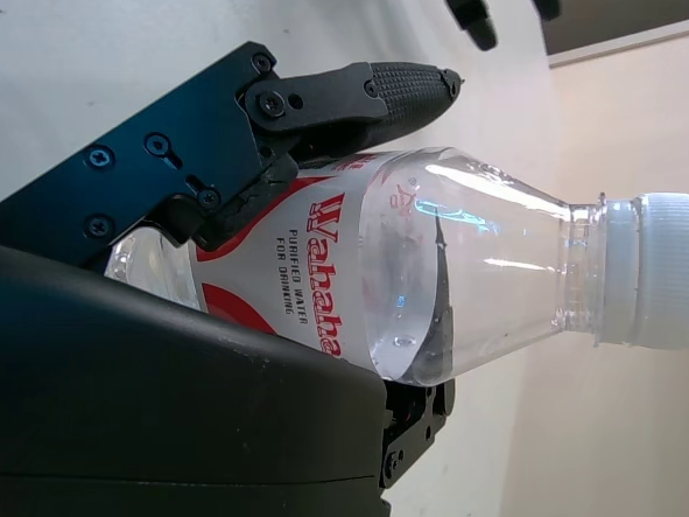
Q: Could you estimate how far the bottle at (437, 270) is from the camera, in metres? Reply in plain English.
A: Somewhere near 0.094 m.
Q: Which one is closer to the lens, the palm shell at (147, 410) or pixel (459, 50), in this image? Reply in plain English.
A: The palm shell at (147, 410) is nearer.
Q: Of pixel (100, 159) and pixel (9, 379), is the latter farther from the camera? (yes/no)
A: No.
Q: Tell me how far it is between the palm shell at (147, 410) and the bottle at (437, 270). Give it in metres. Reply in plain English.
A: ~0.060 m
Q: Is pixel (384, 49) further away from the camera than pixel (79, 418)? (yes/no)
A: Yes.
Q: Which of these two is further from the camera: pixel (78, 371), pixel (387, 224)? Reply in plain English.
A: Pixel (387, 224) is further.
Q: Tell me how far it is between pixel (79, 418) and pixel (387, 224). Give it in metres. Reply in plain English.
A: About 0.062 m.
